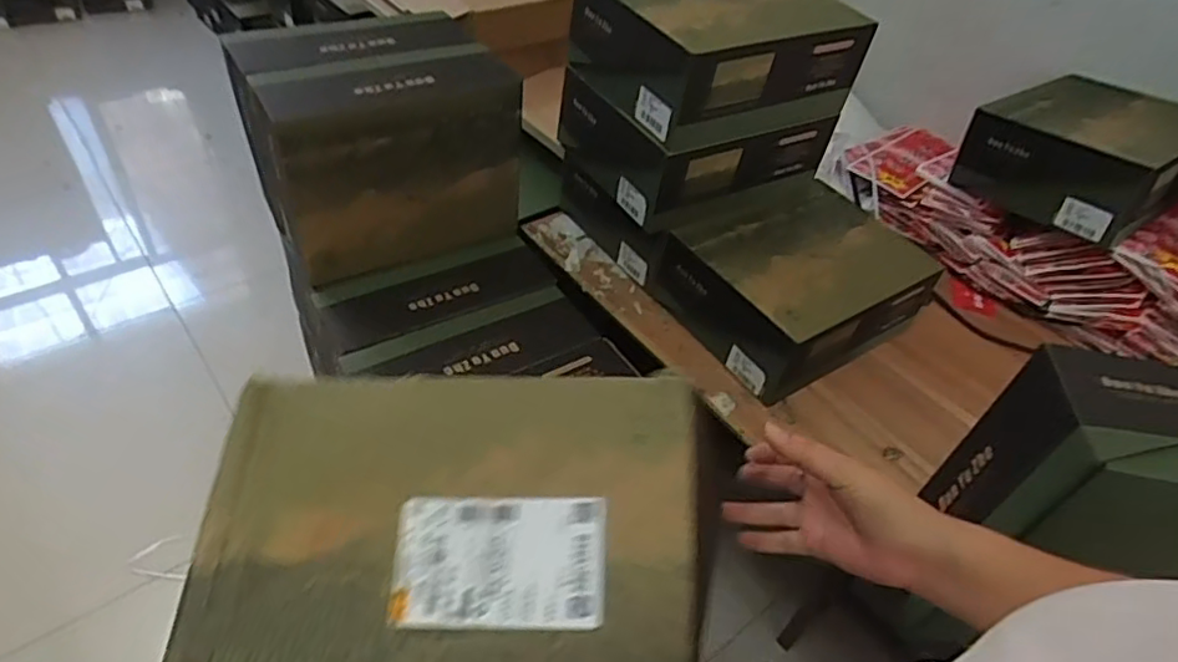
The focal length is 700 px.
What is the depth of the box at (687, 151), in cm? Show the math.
Edges: (558, 125), (826, 149)
Real size ≈ 40.2 cm
Size in the image = √((826 - 558)² + (149 - 125)²) = 269 px
Distance from the camera = focal length × real size / size in the image = 700 × 40.2 / 269 = 104.6 cm
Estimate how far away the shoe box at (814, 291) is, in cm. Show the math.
Edges: (719, 201), (868, 349)
Real size ≈ 30.9 cm
Size in the image = √((868 - 719)² + (349 - 201)²) = 210 px
Distance from the camera = focal length × real size / size in the image = 700 × 30.9 / 210 = 103.0 cm
